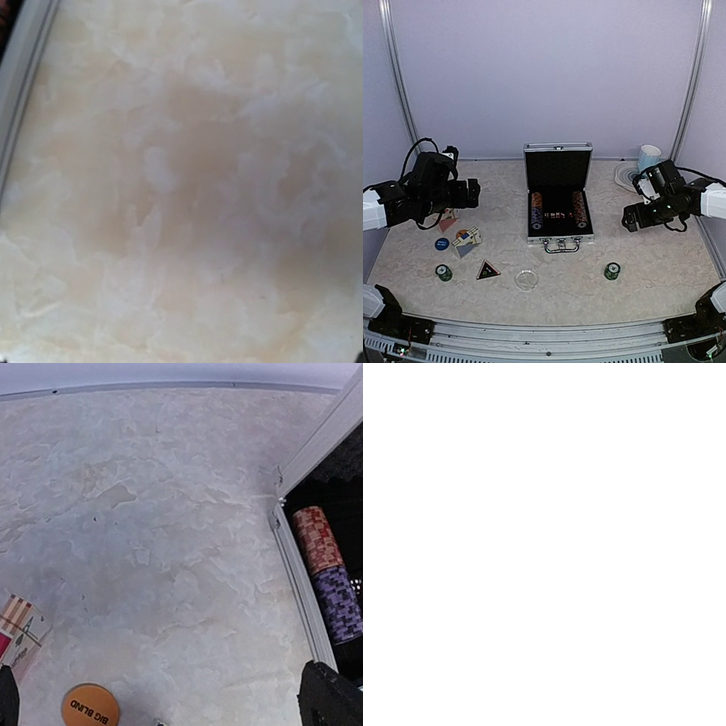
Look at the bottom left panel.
Compute the distance along the gripper's forward axis from the finger tips to the red deck at <1, 643>. Write numbers in words. Ninety-nine millimetres.
Should the end effector go left or right so it's aligned with the red deck at <1, 643>? Left.
